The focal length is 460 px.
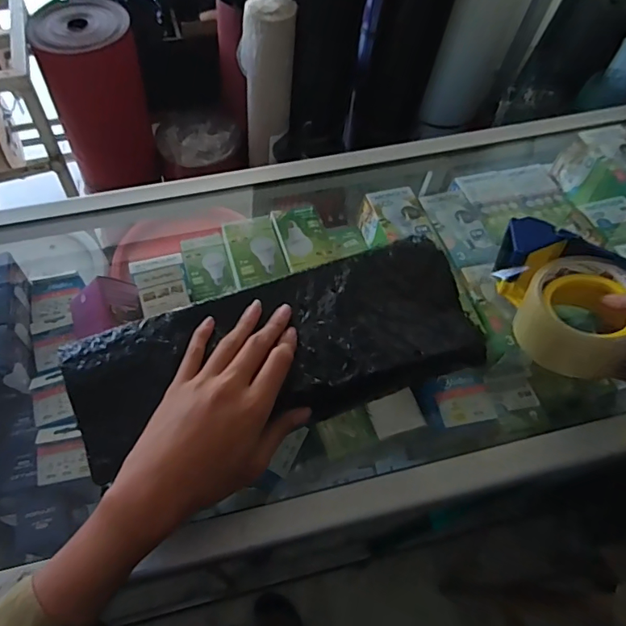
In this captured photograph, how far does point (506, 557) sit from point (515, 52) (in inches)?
67.45

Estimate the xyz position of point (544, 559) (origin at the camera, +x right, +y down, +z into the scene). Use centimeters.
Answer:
(71.6, 78.4, 149.8)

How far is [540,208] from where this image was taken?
656 millimetres

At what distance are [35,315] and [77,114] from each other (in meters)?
0.957

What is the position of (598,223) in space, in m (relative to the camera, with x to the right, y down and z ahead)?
(0.309, -0.095, 0.564)

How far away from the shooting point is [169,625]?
1.082 metres

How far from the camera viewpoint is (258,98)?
1235mm

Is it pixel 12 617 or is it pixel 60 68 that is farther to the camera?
pixel 60 68

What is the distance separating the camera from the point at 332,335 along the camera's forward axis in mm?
327

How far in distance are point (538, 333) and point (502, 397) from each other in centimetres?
17.7

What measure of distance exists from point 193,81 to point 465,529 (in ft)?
5.501

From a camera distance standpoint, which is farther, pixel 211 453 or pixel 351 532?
pixel 351 532

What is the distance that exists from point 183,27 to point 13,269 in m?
1.174

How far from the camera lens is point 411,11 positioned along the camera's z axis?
1208 millimetres

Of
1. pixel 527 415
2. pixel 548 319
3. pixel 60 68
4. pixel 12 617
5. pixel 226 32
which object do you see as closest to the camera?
pixel 12 617

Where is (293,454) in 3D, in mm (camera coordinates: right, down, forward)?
(-23, 153, 484)

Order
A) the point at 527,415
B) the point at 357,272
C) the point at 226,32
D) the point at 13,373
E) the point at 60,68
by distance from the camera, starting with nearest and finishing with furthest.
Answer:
the point at 357,272, the point at 13,373, the point at 527,415, the point at 60,68, the point at 226,32

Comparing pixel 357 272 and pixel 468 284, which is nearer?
pixel 357 272

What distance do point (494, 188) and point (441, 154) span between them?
10.6cm

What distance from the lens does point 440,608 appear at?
1.347 metres

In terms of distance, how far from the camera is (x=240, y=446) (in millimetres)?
259

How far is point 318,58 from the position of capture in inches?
49.92

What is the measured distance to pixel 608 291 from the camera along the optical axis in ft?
1.360
